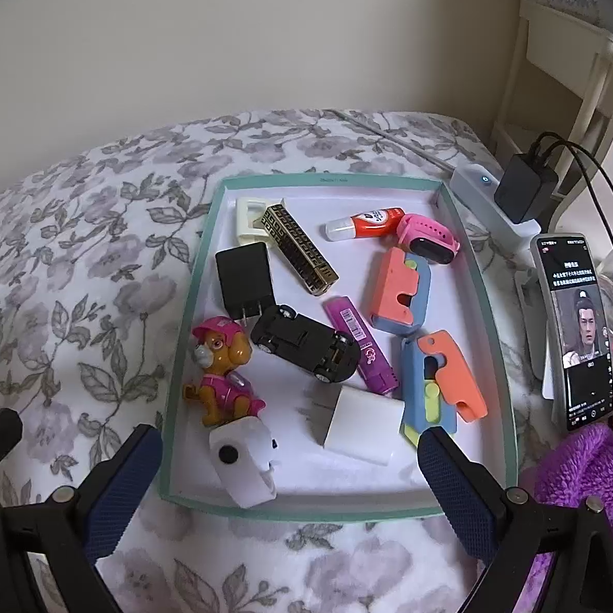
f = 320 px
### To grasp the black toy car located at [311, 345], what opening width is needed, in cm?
About 3.3 centimetres.

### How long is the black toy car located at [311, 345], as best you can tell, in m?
About 0.074 metres.

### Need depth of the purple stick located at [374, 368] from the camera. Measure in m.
About 0.211 metres.

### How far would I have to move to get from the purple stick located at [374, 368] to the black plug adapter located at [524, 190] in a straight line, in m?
About 0.223 metres.

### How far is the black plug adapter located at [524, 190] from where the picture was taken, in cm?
About 21.2 centimetres.

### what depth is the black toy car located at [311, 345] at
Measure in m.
About 0.209 metres.

